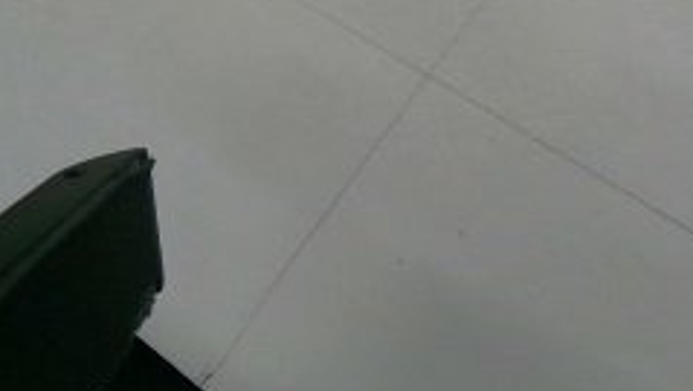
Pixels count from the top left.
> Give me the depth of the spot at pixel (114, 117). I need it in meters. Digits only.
0.206
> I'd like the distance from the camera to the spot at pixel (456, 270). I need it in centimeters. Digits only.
17.7
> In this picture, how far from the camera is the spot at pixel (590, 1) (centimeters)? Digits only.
19.1
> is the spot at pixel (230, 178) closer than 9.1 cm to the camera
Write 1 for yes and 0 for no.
0
